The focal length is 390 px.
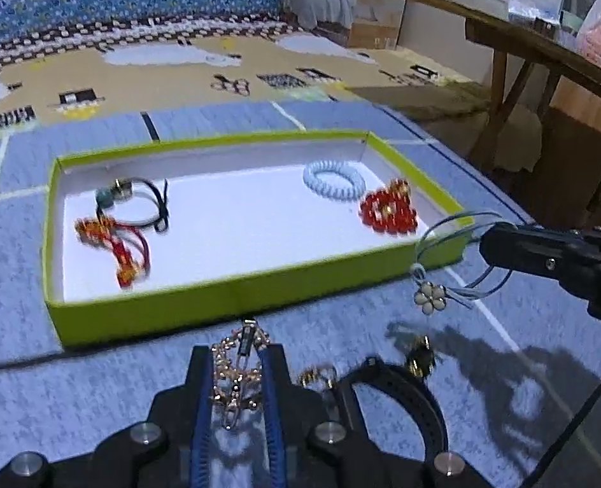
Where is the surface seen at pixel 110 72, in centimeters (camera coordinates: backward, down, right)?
(-71.1, -37.5, -39.3)

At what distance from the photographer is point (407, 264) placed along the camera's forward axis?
0.249 metres

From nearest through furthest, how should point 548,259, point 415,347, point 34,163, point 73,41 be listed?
point 548,259, point 415,347, point 34,163, point 73,41

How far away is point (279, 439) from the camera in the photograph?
76 millimetres

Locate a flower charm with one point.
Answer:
[430, 296]

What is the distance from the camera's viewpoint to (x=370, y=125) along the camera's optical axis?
458 mm

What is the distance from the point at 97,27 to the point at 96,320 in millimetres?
1273

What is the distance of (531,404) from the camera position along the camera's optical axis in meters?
0.192

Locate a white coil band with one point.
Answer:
[332,181]

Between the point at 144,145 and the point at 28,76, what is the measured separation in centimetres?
70.1

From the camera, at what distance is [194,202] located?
0.276 metres

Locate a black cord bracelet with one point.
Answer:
(149,200)

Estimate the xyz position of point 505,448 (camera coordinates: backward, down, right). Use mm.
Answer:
(-167, 105, 114)

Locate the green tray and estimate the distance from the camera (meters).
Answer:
(240,308), 0.200 meters

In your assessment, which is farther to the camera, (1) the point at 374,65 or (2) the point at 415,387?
(1) the point at 374,65

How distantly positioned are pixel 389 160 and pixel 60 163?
0.274 meters

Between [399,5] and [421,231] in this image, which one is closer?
[421,231]

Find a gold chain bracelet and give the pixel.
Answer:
[237,372]

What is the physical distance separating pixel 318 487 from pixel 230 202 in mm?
240

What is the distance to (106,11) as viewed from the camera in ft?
3.406

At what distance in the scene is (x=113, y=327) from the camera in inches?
6.59

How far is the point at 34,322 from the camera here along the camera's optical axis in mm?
170
